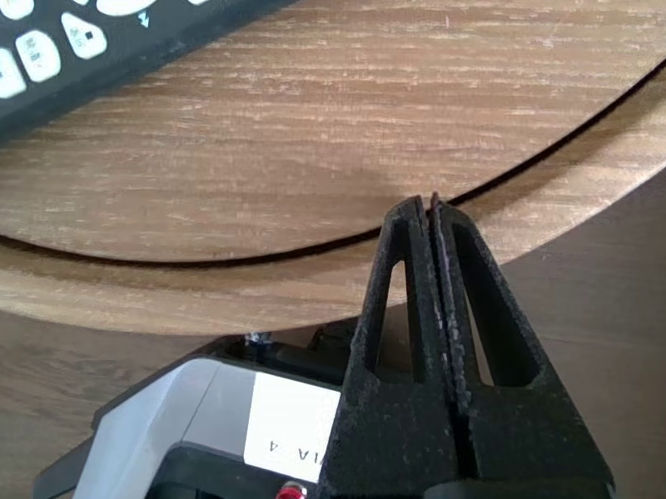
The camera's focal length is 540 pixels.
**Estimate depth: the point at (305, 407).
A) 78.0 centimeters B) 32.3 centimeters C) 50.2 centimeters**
C

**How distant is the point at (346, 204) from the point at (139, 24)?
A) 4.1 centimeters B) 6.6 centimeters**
B

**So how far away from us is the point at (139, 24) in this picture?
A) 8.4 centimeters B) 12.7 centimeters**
B

